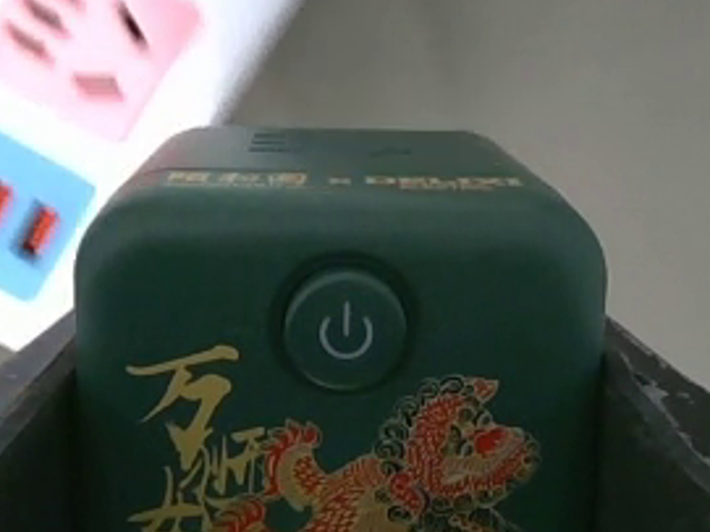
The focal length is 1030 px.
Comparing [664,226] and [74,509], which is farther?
[664,226]

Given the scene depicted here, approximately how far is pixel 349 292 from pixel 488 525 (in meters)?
0.029

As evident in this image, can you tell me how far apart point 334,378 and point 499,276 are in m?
0.020

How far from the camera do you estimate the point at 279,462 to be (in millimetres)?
107

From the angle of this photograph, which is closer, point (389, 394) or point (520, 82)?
point (389, 394)

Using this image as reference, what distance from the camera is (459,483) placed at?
10.9cm

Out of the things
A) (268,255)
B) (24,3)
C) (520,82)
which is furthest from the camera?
(520,82)

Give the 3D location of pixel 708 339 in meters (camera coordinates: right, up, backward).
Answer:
(0.083, -0.017, -0.241)

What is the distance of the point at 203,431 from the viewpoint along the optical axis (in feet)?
0.349

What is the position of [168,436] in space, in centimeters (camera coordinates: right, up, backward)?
(-1.9, -1.7, -10.7)

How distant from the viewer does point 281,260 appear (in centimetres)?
10.3

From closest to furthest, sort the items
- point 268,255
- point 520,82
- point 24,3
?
point 268,255
point 24,3
point 520,82

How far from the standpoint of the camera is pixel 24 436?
94mm

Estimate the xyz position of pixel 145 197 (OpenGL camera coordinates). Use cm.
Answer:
(-2.1, 0.7, -10.5)

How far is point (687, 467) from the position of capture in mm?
86

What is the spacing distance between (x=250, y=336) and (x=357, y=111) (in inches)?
4.68

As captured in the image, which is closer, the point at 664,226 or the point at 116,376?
the point at 116,376

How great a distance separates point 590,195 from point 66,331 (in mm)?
134

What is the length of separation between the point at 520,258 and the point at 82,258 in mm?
45

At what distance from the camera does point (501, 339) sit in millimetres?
106

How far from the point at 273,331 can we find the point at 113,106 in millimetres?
96

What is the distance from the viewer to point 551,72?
0.208 metres

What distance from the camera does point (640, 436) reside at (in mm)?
96
